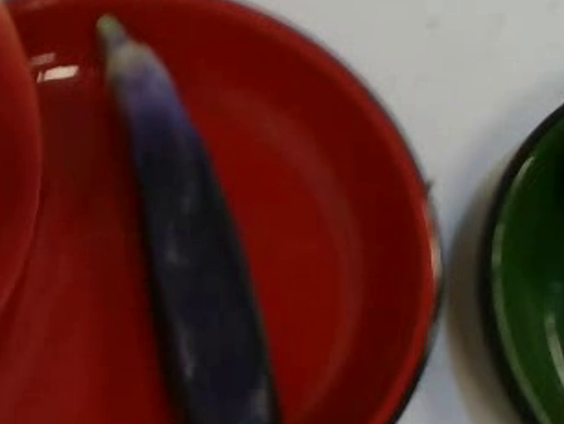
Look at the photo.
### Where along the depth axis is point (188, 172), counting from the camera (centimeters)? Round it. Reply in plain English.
Roughly 41 centimeters from the viewpoint.

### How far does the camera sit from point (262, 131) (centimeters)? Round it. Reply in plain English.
It's roughly 47 centimeters from the lens.

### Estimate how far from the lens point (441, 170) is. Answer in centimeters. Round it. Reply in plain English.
48 centimeters, roughly.

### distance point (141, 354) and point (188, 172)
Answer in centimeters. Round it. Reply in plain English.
Approximately 7 centimeters.

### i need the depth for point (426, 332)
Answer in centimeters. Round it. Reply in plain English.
40 centimeters from the camera.

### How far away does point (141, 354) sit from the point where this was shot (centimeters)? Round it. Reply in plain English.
It's 43 centimeters away.

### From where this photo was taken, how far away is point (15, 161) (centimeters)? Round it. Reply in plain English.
43 centimeters or so.

